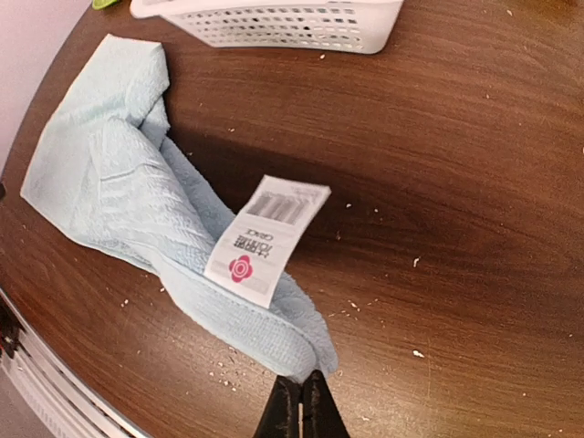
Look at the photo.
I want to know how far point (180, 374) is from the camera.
23.9 centimetres.

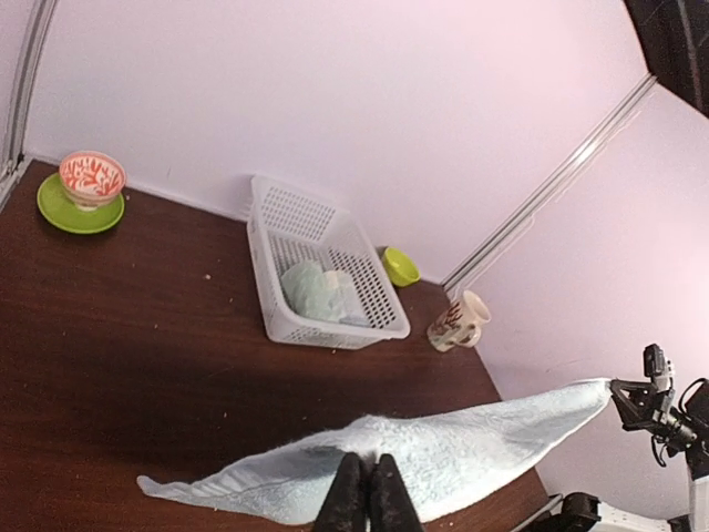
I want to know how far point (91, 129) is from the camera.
50.1 centimetres.

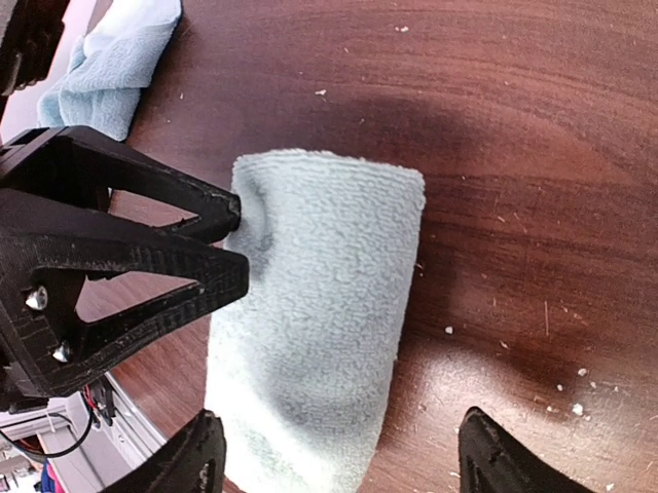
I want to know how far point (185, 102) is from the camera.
21.0 centimetres.

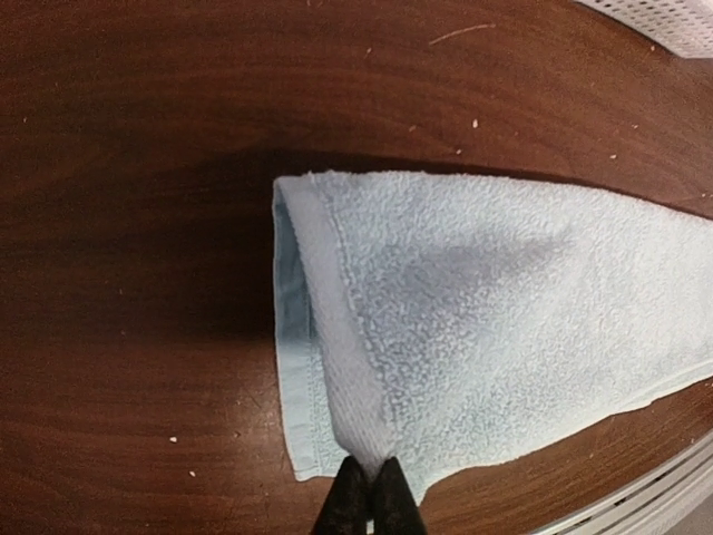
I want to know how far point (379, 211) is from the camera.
15.9 centimetres.

